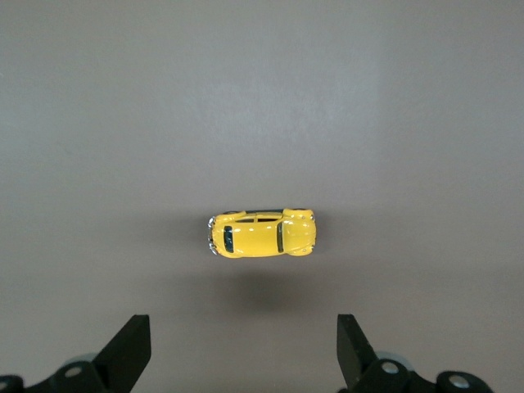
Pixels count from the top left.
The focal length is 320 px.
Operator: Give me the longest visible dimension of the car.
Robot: 106 millimetres.
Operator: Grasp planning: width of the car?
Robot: 44 millimetres.
